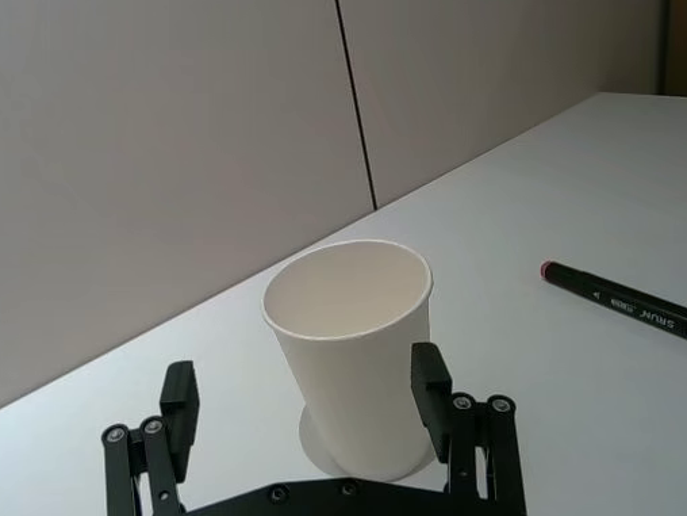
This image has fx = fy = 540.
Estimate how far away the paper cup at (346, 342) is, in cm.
29.4
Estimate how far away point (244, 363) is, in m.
0.408
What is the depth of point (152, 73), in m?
0.431
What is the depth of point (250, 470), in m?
0.318
